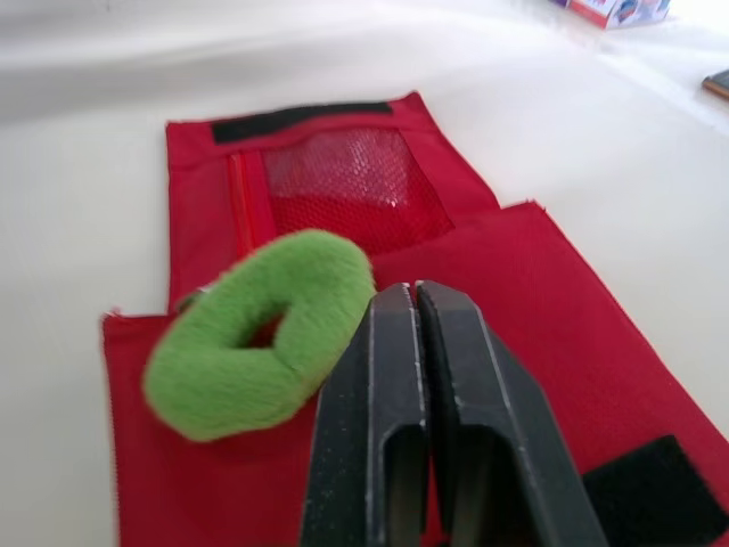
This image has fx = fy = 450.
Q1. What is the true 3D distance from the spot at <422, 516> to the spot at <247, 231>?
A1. 190 millimetres

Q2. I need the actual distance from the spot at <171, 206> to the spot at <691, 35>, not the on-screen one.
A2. 537 millimetres

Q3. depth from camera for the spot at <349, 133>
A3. 290 millimetres

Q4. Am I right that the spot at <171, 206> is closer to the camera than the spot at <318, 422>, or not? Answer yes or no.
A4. no

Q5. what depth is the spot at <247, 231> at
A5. 231 millimetres

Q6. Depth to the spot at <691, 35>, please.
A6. 461 millimetres

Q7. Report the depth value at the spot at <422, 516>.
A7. 63 millimetres

